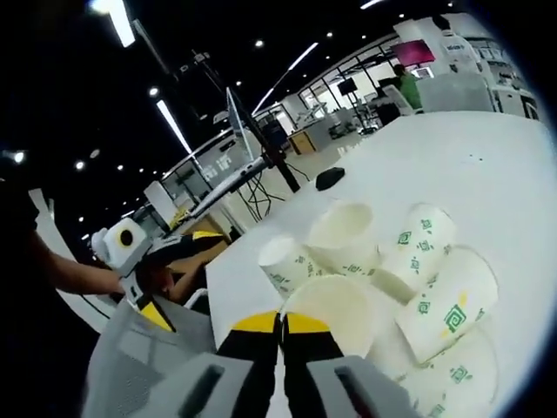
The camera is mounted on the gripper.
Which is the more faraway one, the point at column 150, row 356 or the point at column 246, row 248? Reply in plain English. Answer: Between the point at column 150, row 356 and the point at column 246, row 248, the more distant from the lens is the point at column 246, row 248.
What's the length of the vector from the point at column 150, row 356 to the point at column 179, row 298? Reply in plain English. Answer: distance from the point at column 150, row 356 to the point at column 179, row 298 is roughly 24.5 inches
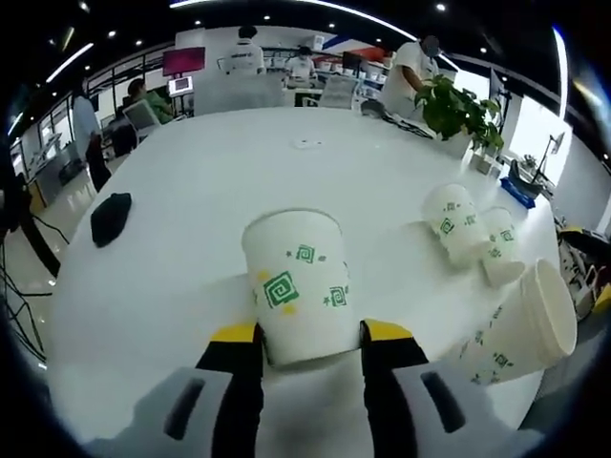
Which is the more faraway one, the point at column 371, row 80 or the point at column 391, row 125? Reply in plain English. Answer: Between the point at column 371, row 80 and the point at column 391, row 125, the more distant from the lens is the point at column 371, row 80.
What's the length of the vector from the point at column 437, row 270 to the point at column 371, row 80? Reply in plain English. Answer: distance from the point at column 437, row 270 to the point at column 371, row 80 is roughly 228.1 inches
